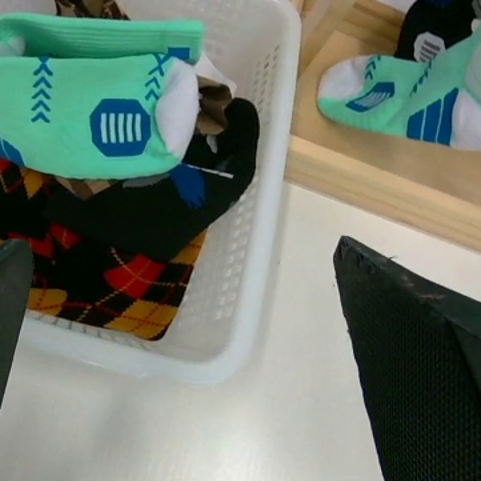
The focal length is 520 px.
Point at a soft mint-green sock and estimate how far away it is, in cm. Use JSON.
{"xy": [77, 97], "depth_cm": 36.9}
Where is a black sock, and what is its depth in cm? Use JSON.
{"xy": [148, 216], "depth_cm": 39.6}
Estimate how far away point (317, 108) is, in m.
0.550
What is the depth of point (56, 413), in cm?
37.2
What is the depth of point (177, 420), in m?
0.388
